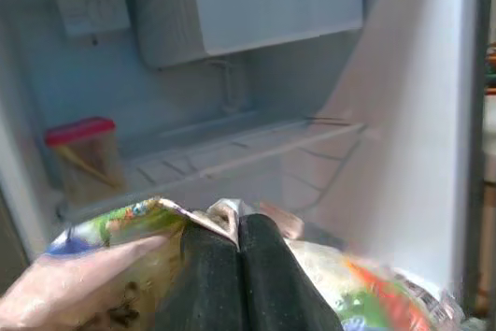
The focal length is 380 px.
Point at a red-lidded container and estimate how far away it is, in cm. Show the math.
Position in the image: (84, 155)
Edges: (60, 169), (118, 151)
Size in the image = √((118 - 60)² + (169 - 151)²) = 61 px
Physical size ≈ 5.7 cm
Depth = focal length · physical size / size in the image = 380 · 5.7 / 61 = 35.5 cm
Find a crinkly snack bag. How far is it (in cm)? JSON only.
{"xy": [88, 278], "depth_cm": 8.8}
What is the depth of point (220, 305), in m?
0.063
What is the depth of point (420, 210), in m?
0.397
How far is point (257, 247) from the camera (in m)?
0.080
